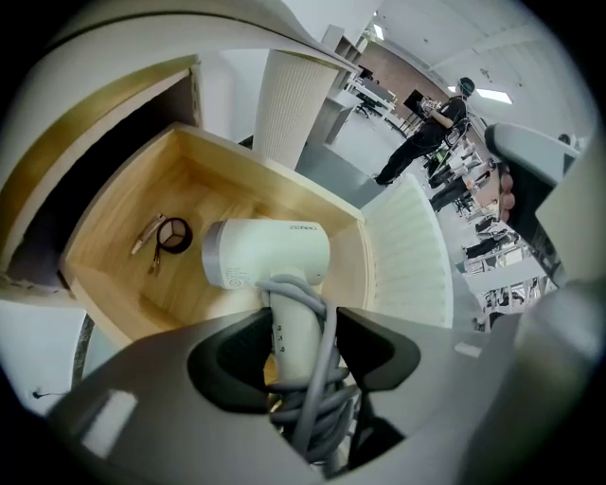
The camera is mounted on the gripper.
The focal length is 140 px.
point [242, 327] camera depth (mm): 63
measured depth of the white hair dryer at [270, 251] (mm): 104
excess range of point [331, 133] relative to point [173, 221] (mm): 1448
point [256, 195] depth value (mm): 192
Euclidean distance point [256, 195] to the white hair dryer at [270, 251] (mm): 122
